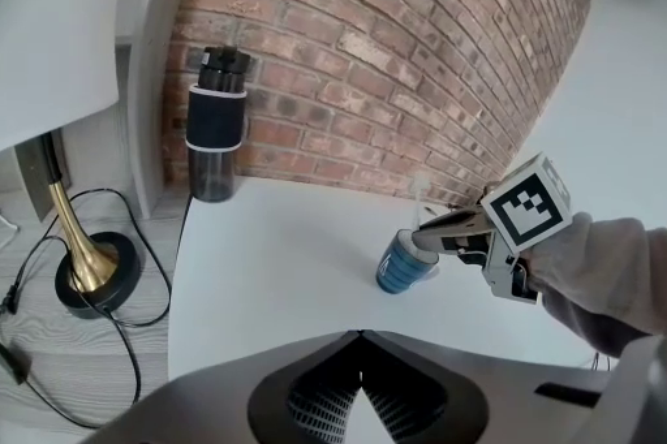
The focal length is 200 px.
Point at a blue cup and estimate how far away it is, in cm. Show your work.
Pixel: (400, 264)
Endpoints: (386, 250), (419, 280)
Apparent span = √((419 − 386)² + (280 − 250)²) = 45 px
Actual span ≈ 6.9 cm
Depth = focal length × actual span / apparent span = 200 × 6.9 / 45 = 30.7 cm
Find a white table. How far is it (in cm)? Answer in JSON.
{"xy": [258, 287], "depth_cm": 23.9}
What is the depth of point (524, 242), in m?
0.156
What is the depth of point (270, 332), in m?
0.203
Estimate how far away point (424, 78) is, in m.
0.420
